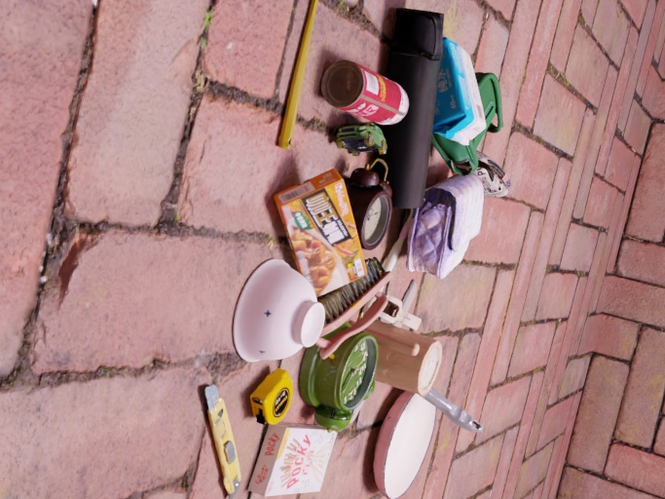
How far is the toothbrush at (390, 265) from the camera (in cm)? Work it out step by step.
Edges: (406, 213), (398, 316)
Actual size across the view ≈ 14.5 cm
Size in the image = √((406 - 398)² + (316 - 213)²) = 103 px
Focal length ≈ 890 px
Distance from the camera = focal length · actual size / size in the image = 890 · 14.5 / 103 = 125.3 cm
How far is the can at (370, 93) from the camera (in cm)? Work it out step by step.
Edges: (323, 73), (406, 114)
Actual size across the view ≈ 10.7 cm
Size in the image = √((406 - 323)² + (114 - 73)²) = 93 px
Distance from the camera = focal length · actual size / size in the image = 890 · 10.7 / 93 = 102.4 cm
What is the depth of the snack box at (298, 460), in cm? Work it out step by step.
Edges: (248, 489), (336, 432)
Actual size across the view ≈ 13.1 cm
Size in the image = √((336 - 248)² + (489 - 432)²) = 105 px
Distance from the camera = focal length · actual size / size in the image = 890 · 13.1 / 105 = 111.0 cm
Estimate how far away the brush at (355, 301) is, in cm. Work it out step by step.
Edges: (319, 332), (392, 275)
Actual size across the view ≈ 11.3 cm
Size in the image = √((392 - 319)² + (332 - 275)²) = 93 px
Distance from the camera = focal length · actual size / size in the image = 890 · 11.3 / 93 = 108.1 cm
